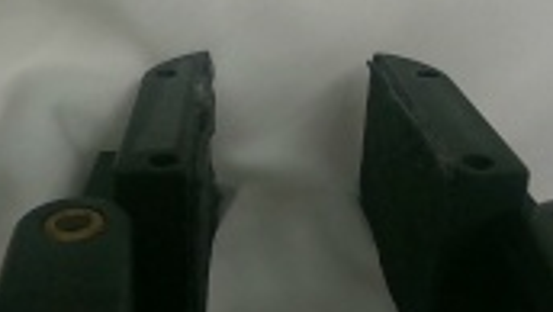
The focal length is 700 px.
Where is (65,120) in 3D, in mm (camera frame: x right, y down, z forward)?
(-37, -6, 119)

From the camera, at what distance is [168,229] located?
0.080m

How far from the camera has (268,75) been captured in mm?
129

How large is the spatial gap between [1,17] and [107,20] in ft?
0.062

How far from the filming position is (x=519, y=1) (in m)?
0.141

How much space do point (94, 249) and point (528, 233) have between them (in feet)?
0.147

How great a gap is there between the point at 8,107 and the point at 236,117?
0.040 meters

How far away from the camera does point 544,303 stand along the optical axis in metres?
0.069

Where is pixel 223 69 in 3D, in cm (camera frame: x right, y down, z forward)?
(-1.0, -1.6, 12.7)

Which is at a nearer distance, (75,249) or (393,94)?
(75,249)

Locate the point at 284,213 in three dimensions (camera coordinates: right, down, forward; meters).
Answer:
(0.001, 0.010, 0.120)

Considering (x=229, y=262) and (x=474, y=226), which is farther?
(x=229, y=262)

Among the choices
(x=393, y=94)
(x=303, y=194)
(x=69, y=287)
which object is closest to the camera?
(x=69, y=287)

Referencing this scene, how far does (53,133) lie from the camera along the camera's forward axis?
117mm

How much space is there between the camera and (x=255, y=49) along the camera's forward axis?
0.422 feet

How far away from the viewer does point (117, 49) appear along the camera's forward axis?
0.124 m

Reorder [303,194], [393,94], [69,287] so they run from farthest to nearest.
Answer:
1. [303,194]
2. [393,94]
3. [69,287]

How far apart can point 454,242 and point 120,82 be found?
0.068m

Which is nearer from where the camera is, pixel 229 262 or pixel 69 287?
pixel 69 287

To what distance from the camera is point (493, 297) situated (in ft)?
0.272

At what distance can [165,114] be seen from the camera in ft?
0.297
